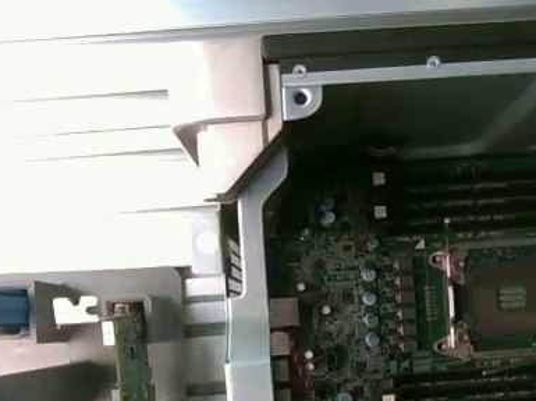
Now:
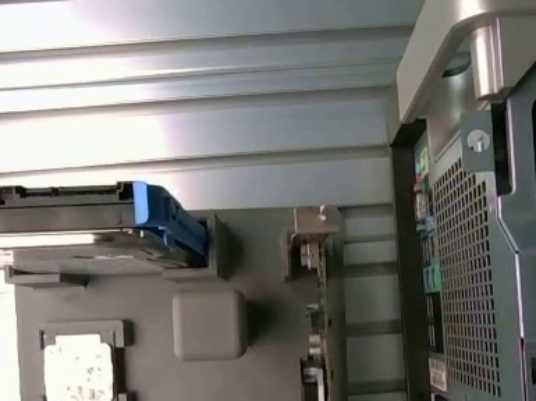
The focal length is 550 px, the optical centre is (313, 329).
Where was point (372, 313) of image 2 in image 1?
[214, 373]
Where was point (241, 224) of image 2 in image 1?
[83, 285]
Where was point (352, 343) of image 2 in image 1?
out of view
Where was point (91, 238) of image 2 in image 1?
out of view
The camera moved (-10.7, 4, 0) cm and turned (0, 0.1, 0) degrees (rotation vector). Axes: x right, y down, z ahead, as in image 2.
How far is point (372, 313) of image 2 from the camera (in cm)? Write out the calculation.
Match in image 1: (214, 373)
Lens distortion: small
Without the rotation = (214, 373) rotated by (0, -0.1, 0) degrees = (213, 373)
Shift in x = 213 − 372 = -159 px
Pixels from centre = 213 − 313 = -100 px
Depth = (focal length × move right − pixels from centre × move ahead) ÷ shift = (550 × (-10.7) − (-100) × 0) ÷ (-159) = (-5885 − 0) ÷ (-159) = -5885 ÷ (-159) = 37.0 cm
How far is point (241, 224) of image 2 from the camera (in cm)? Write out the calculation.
Match in image 1: (83, 285)
Lens distortion: small
Without the rotation = (83, 285) rotated by (0, -0.1, 0) degrees = (82, 285)
Shift in x = 82 − 241 = -159 px
Pixels from centre = 82 − 313 = -231 px
Depth = (focal length × move right − pixels from centre × move ahead) ÷ shift = (550 × (-10.7) − (-231) × 0) ÷ (-159) = (-5885 − 0) ÷ (-159) = -5885 ÷ (-159) = 37.0 cm
